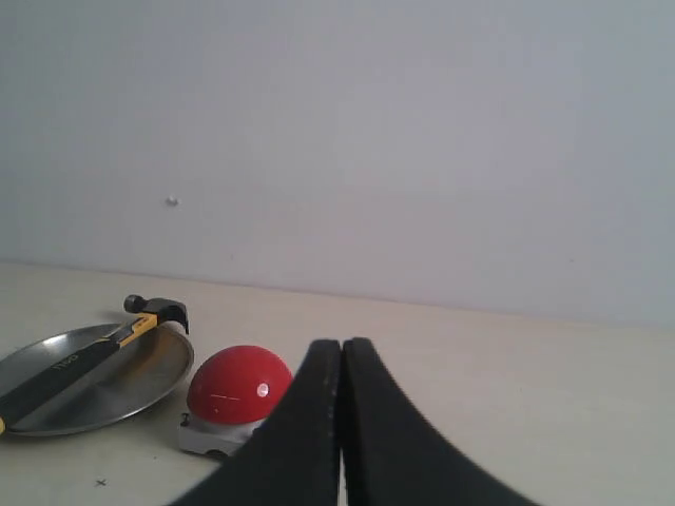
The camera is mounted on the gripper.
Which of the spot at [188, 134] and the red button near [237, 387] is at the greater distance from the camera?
spot at [188, 134]

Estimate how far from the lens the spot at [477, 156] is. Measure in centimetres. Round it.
63

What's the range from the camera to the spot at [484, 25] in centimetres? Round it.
58

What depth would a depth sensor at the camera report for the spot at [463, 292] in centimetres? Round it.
69

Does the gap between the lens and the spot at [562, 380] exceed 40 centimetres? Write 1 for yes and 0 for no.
1

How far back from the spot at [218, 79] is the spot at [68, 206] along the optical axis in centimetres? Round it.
13

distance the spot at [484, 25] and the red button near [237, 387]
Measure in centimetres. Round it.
46

